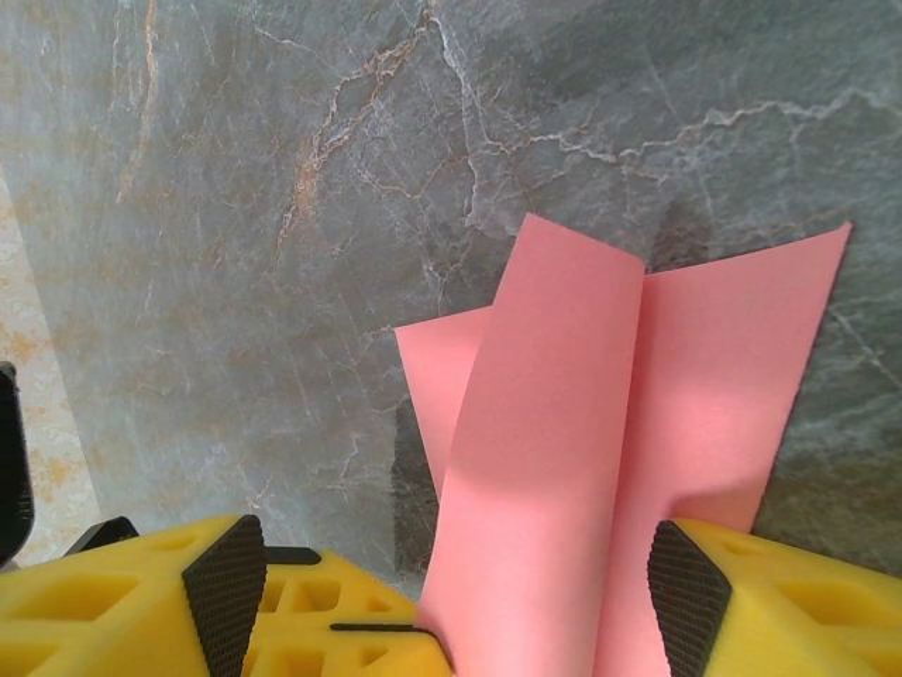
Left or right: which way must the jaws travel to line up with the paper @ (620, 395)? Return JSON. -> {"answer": "right"}
